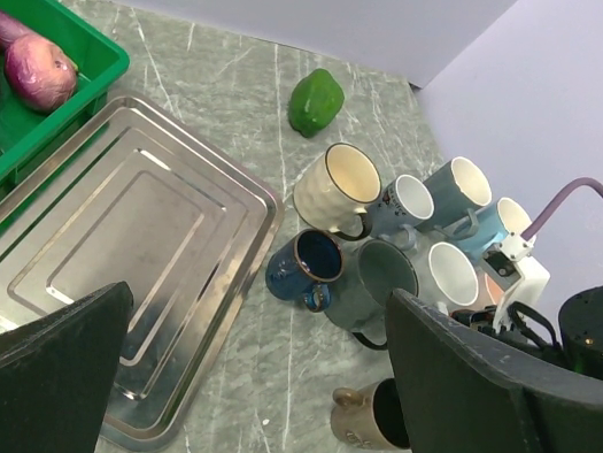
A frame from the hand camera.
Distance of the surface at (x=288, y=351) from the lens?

around 50.4 cm

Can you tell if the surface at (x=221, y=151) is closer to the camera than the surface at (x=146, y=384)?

no

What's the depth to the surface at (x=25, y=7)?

around 48.3 cm

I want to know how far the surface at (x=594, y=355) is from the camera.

around 27.0 cm

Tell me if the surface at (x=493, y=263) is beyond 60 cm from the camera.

no

